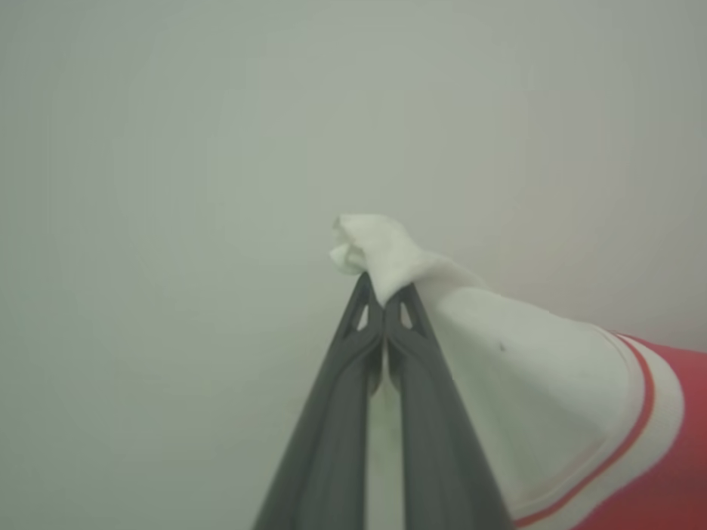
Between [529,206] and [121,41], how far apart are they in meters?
0.30

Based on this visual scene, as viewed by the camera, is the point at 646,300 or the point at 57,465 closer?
the point at 646,300

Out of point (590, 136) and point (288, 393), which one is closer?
point (590, 136)

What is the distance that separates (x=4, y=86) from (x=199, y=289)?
0.630ft

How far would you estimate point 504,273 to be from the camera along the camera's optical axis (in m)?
0.27

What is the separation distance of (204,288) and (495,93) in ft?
0.82

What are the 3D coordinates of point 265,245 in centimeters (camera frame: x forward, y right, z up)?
(27.6, -6.3, 1.4)

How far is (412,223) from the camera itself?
0.864 ft

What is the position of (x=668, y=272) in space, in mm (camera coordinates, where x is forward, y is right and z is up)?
(253, 244, -7)

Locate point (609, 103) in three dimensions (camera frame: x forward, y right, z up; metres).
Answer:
(0.234, 0.181, 0.115)

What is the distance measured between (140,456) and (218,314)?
15.8 centimetres

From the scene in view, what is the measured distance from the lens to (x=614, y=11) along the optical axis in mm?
237

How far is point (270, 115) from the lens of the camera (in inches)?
9.89

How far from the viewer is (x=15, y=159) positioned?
0.908 ft

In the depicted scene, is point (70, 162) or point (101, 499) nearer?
point (70, 162)

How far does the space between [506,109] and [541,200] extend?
0.07 metres

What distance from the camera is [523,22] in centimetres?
23.9

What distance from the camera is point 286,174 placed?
0.857 ft

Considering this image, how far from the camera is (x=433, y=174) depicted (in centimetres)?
25.2

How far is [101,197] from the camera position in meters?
0.28

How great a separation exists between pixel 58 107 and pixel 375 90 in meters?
0.22
